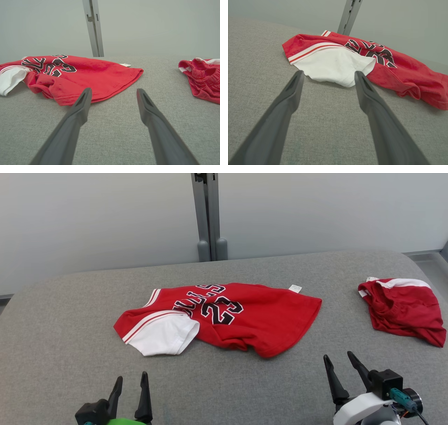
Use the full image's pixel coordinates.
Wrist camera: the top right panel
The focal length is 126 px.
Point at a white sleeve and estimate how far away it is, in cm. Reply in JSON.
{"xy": [335, 65], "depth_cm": 24.4}
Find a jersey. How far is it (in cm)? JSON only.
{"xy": [392, 75], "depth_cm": 24.3}
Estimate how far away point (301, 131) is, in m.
0.166
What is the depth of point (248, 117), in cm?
16.2
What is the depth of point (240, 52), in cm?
25.0
